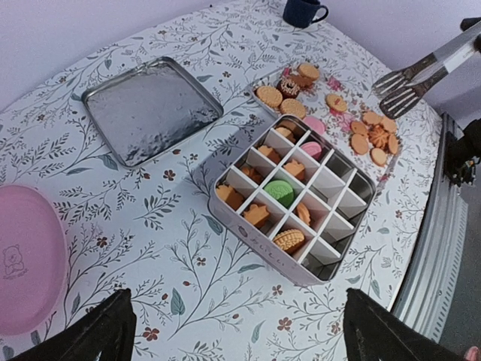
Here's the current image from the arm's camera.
> If this image were projected onto a see-through screen, is the pink plate at (x=32, y=240) on the right or left for viewers on the projector's side? Format: JSON
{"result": "left"}
> Which side of the image, right or left, is nearer to the pink plate at (x=32, y=240)? Format: JSON
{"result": "left"}
